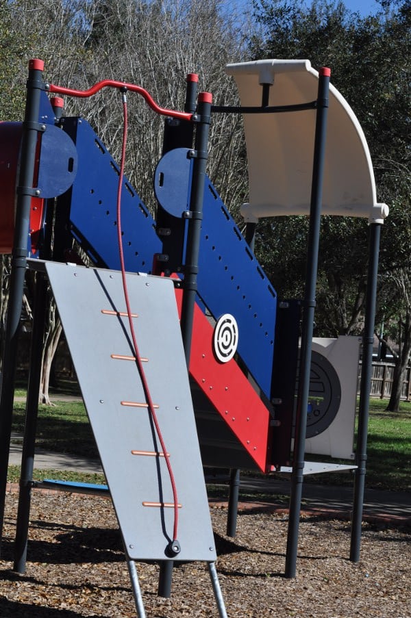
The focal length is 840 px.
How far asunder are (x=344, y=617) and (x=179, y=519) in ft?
4.35

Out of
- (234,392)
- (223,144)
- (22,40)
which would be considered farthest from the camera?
(223,144)

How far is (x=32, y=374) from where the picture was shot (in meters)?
4.97

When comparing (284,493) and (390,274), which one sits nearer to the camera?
(284,493)

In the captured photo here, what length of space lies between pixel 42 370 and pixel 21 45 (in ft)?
22.0

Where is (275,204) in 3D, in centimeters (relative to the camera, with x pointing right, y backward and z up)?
(56, -679, 85)

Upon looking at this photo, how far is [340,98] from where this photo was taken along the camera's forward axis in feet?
18.7

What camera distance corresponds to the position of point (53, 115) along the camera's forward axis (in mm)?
4535

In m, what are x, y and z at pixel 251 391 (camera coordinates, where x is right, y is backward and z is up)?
(0.30, -5.54, -0.54)

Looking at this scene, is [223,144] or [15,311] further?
[223,144]

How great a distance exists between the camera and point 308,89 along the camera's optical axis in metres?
5.77

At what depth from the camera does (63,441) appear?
12359 millimetres

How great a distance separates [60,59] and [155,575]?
13379mm

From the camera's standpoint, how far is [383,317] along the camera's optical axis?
32.7 m

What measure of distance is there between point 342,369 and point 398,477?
5.31 meters

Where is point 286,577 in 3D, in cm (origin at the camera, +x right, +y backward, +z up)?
(52, -538, -173)

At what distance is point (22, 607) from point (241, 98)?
381cm

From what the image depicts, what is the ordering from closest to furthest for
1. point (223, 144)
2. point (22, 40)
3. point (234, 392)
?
point (234, 392)
point (22, 40)
point (223, 144)

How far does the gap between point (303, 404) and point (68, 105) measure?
1210 cm

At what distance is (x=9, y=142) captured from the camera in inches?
177

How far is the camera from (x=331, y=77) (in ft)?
59.7

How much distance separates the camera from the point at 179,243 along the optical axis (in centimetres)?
483

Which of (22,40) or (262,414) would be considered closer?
(262,414)
